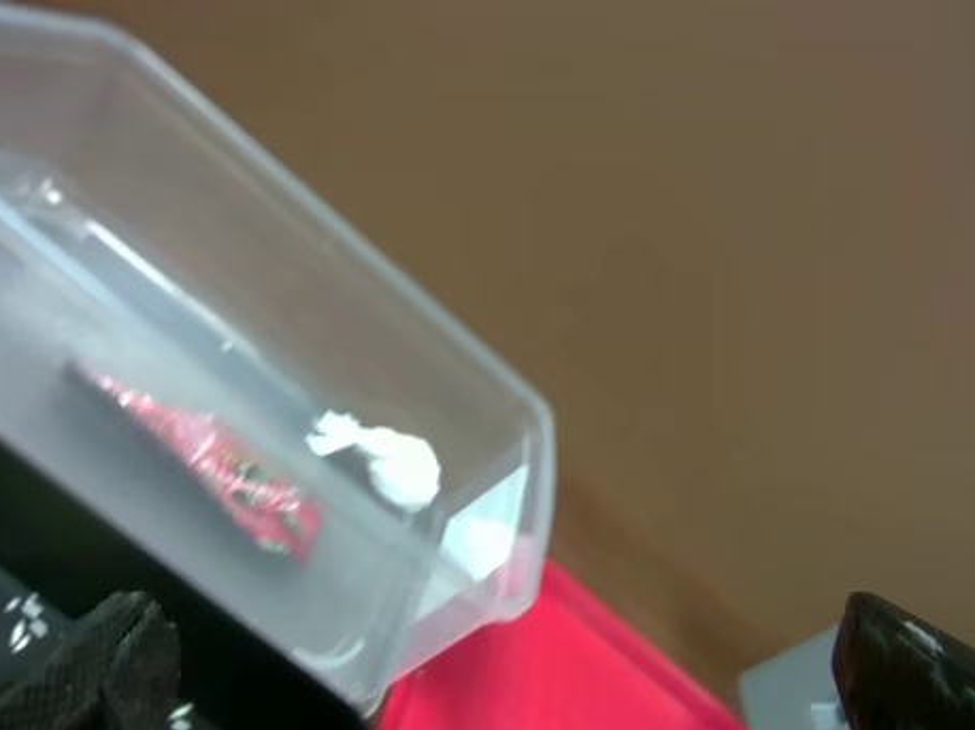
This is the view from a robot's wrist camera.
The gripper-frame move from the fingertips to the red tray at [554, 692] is 29mm right, 264mm down and 210mm forward.
